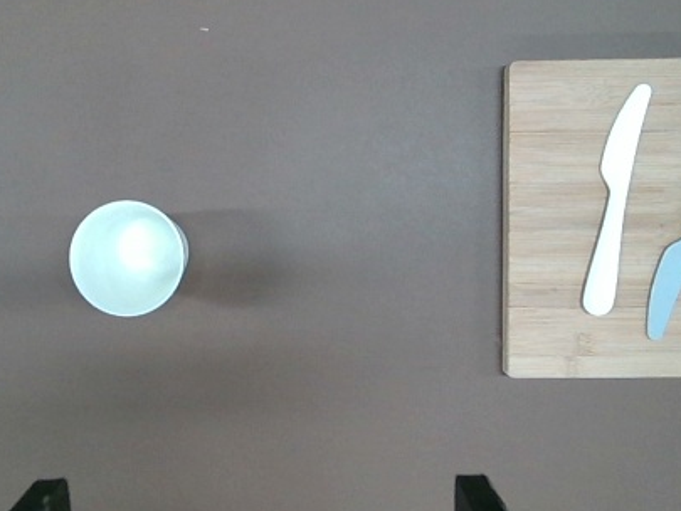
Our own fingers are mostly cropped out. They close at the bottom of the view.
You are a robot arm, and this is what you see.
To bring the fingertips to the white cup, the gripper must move 0.123 m left, 0.022 m up and 0.345 m forward.
